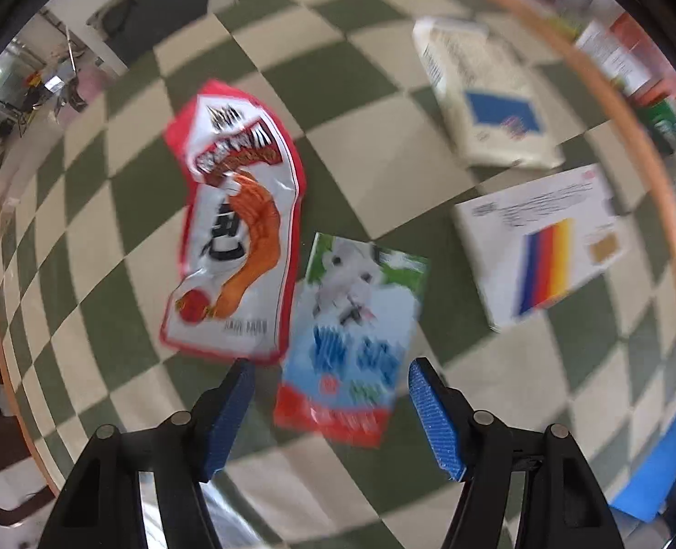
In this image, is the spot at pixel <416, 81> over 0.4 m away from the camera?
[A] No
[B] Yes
[A] No

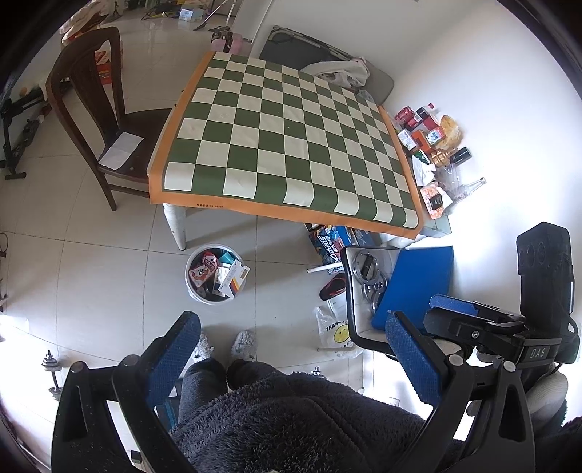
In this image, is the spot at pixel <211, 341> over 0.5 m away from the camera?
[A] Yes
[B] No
[A] Yes

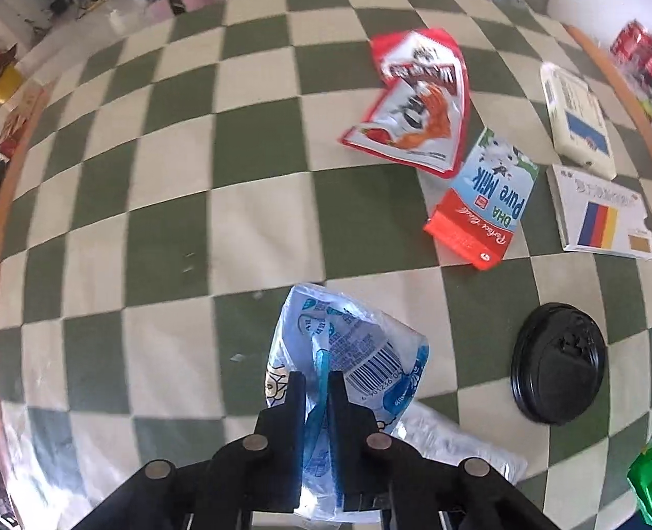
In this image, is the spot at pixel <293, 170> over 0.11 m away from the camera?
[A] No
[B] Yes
[B] Yes

